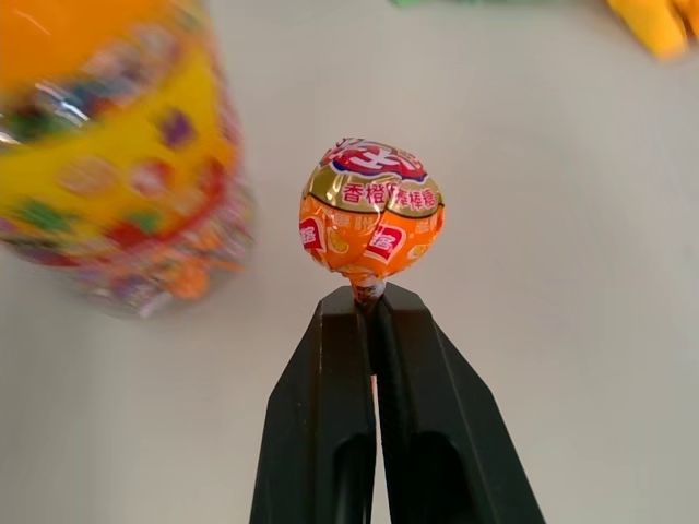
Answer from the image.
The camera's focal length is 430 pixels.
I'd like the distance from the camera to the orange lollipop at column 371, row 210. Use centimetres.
7.9
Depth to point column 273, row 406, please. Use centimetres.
6.5
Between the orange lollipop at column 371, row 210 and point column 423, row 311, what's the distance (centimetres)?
2.2
